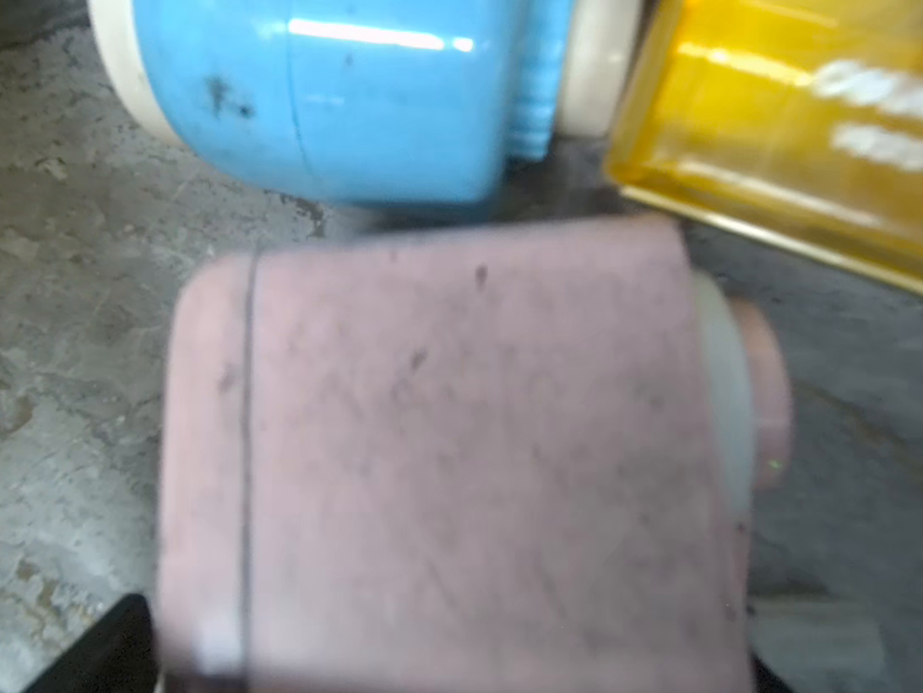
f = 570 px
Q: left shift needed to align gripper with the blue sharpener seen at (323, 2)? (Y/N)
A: Y
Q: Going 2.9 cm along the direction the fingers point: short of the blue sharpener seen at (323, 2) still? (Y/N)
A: N
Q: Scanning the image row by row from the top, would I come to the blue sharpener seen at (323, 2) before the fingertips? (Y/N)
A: Y
